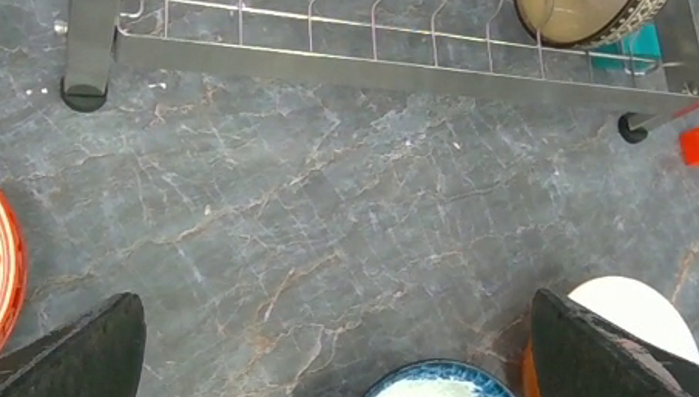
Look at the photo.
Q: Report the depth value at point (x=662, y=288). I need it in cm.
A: 47.2
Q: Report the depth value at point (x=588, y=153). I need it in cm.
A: 47.9
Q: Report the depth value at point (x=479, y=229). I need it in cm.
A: 42.5
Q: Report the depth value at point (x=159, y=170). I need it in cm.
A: 35.7
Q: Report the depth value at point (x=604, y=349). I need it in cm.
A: 10.6
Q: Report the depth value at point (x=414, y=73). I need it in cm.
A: 35.0
